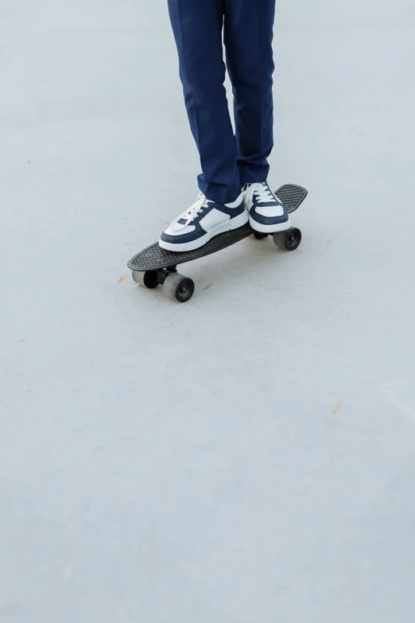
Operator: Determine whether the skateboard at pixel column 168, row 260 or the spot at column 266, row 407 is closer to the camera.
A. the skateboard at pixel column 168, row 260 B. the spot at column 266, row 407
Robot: B
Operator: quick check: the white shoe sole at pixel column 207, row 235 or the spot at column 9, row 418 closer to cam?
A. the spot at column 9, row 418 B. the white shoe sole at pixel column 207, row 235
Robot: A
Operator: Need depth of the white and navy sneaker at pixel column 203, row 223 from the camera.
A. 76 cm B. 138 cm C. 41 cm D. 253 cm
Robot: D
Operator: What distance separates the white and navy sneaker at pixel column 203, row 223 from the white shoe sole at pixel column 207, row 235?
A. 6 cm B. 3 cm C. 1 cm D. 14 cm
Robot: B
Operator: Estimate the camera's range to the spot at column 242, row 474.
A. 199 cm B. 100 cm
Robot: A
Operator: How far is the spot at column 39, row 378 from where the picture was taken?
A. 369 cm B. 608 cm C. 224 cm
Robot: C
